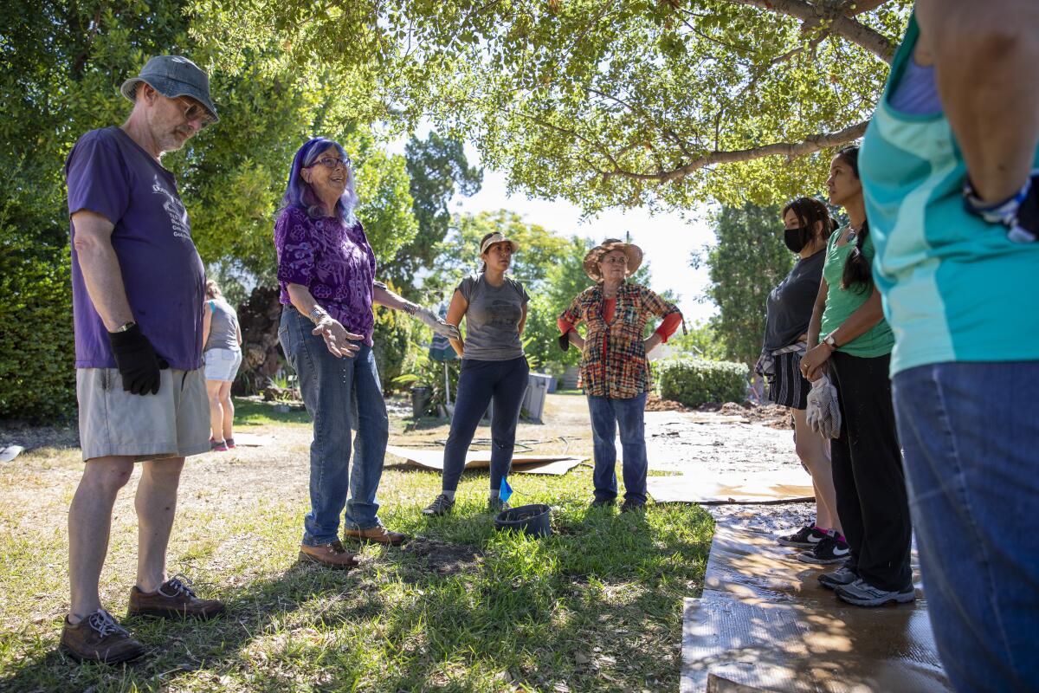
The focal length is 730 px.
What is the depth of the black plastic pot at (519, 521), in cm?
423.0
